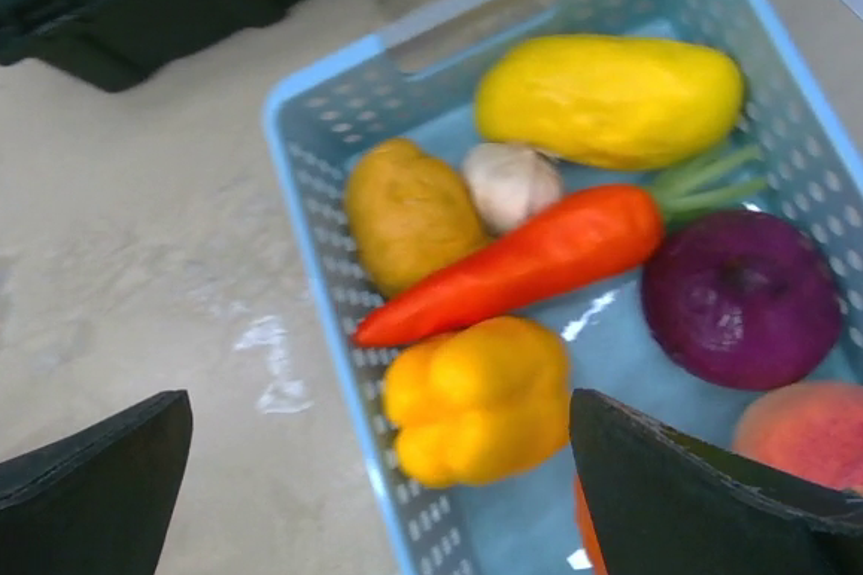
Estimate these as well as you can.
closer to gripper tips (the peach, the yellow pepper at 477,389)	yellow pepper
distance, fingertips to the carrot at 595,236 (mm)	168
